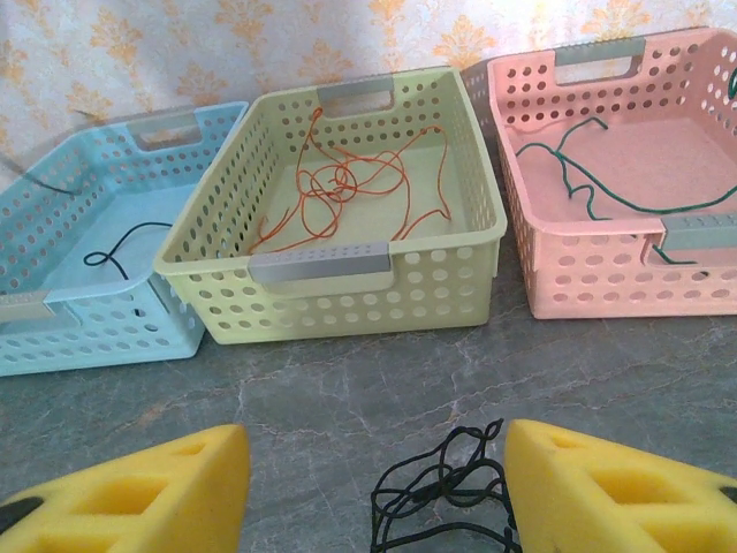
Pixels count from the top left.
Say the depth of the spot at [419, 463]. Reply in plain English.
From the viewpoint of this photo, the spot at [419, 463] is 23.8cm away.
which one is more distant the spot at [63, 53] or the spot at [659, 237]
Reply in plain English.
Measured from the camera, the farther of the spot at [63, 53] and the spot at [659, 237] is the spot at [63, 53].
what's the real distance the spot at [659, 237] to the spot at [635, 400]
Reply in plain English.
From the spot at [659, 237] to the spot at [635, 400] it is 8.9cm.
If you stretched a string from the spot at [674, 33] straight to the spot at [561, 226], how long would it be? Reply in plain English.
The real-world distance between the spot at [674, 33] and the spot at [561, 226] is approximately 32.5cm.
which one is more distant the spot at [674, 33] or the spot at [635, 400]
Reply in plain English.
Comparing the spot at [635, 400] and the spot at [674, 33], the more distant object is the spot at [674, 33].
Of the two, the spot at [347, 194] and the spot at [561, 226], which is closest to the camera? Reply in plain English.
Of the spot at [347, 194] and the spot at [561, 226], the one in front from the camera's view is the spot at [561, 226].
